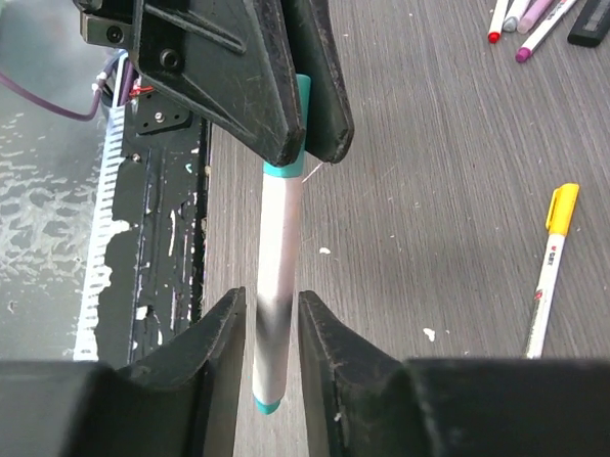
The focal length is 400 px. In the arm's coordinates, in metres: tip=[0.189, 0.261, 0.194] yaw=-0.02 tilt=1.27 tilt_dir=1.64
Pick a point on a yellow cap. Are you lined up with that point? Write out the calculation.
Yellow cap: pixel (563, 199)
Where the gripper would land if lowered vertically: (271, 298)
Gap right in the image ≈ 0.173 m
Gap up in the image ≈ 0.102 m
Image right, in the arm's axes = (cos(yaw), sin(yaw)) = (cos(-0.02), sin(-0.02)) = (1.000, -0.020)
Image up, in the arm's axes = (-sin(yaw), cos(yaw)) = (0.020, 1.000)
Move = gap right × image right + gap up × image up = 0.173 × (1.000, -0.020) + 0.102 × (0.020, 1.000) = (0.175, 0.099) m
Target = tip + move = (0.189, 0.261) + (0.175, 0.099) = (0.364, 0.360) m
Length of the move = √(0.175² + 0.099²) = 0.201 m
Lined up (within 0.02 m)? 0.201 ≥ 0.02, so no
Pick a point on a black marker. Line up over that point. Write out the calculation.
Black marker: pixel (591, 28)
Where the gripper would land if lowered vertically: (271, 298)
Gap right in the image ≈ 0.224 m
Gap up in the image ≈ 0.248 m
Image right, in the arm's axes = (cos(yaw), sin(yaw)) = (cos(-0.02), sin(-0.02)) = (1.000, -0.020)
Image up, in the arm's axes = (-sin(yaw), cos(yaw)) = (0.020, 1.000)
Move = gap right × image right + gap up × image up = 0.224 × (1.000, -0.020) + 0.248 × (0.020, 1.000) = (0.229, 0.244) m
Target = tip + move = (0.189, 0.261) + (0.229, 0.244) = (0.418, 0.505) m
Length of the move = √(0.229² + 0.244²) = 0.335 m
Lined up before the move (within 0.02 m)? 0.335 ≥ 0.02, so no
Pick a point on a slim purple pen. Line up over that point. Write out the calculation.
Slim purple pen: pixel (529, 19)
Where the gripper would land if lowered vertically: (271, 298)
Gap right in the image ≈ 0.187 m
Gap up in the image ≈ 0.276 m
Image right, in the arm's axes = (cos(yaw), sin(yaw)) = (cos(-0.02), sin(-0.02)) = (1.000, -0.020)
Image up, in the arm's axes = (-sin(yaw), cos(yaw)) = (0.020, 1.000)
Move = gap right × image right + gap up × image up = 0.187 × (1.000, -0.020) + 0.276 × (0.020, 1.000) = (0.193, 0.272) m
Target = tip + move = (0.189, 0.261) + (0.193, 0.272) = (0.382, 0.533) m
Length of the move = √(0.193² + 0.272²) = 0.334 m
Lined up before the move (within 0.02 m)? 0.334 ≥ 0.02, so no
